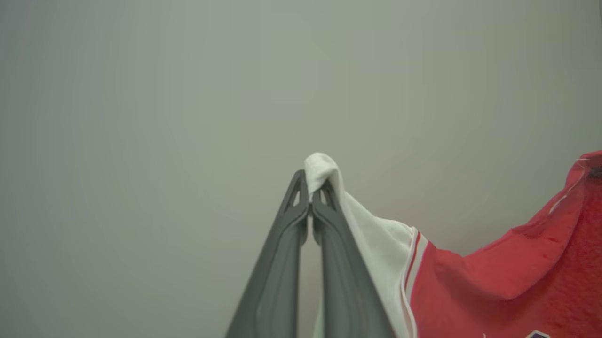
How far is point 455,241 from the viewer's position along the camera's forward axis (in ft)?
1.154

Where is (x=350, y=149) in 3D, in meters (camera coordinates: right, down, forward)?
(0.068, -0.015, 0.315)

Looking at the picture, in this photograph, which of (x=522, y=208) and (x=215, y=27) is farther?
(x=522, y=208)

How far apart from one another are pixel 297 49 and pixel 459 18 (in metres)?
0.279

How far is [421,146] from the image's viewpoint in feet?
1.094

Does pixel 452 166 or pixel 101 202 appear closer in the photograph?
pixel 101 202

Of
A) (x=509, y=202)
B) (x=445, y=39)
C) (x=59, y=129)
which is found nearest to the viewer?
(x=59, y=129)

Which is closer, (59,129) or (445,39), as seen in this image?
(59,129)

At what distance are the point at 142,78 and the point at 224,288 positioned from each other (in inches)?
11.37

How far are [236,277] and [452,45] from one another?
1.526 feet

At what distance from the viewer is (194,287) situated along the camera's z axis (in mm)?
292

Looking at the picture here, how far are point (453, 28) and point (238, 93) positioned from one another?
34.7 cm

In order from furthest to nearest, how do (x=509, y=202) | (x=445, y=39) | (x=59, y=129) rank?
(x=509, y=202) > (x=445, y=39) > (x=59, y=129)

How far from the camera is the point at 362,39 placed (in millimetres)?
315

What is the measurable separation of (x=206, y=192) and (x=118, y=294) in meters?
0.173

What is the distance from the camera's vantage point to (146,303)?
28.4 cm

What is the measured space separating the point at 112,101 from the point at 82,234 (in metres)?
0.168

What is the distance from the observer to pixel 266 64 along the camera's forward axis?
0.957 feet

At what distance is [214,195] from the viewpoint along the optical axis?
0.289 metres

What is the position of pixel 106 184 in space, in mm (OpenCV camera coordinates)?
(-234, 30, 267)

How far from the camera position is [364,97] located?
31.3 cm

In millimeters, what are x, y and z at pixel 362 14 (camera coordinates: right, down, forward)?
(90, -215, 332)

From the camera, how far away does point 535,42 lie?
410mm
